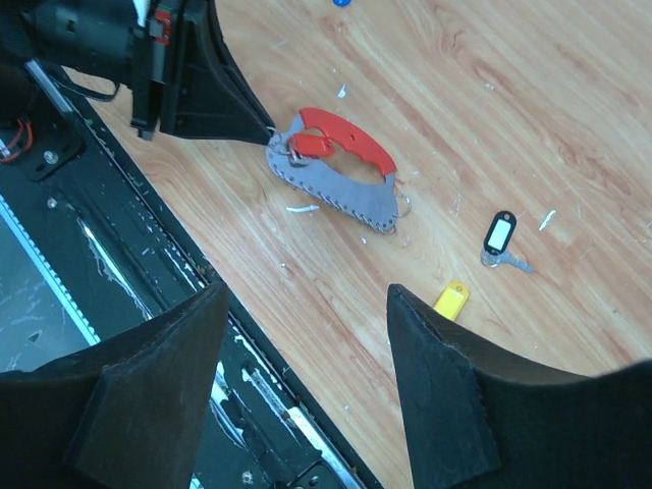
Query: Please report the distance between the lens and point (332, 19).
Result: About 17.8in.
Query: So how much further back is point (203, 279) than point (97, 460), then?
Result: My estimate is 13.6in.
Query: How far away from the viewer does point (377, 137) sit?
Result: About 16.7in from the camera.
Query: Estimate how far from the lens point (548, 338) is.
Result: I'd say 15.0in.
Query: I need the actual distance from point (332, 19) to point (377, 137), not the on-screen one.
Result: That's roughly 6.0in.
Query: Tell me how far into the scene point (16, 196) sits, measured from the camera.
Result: Close to 17.0in.
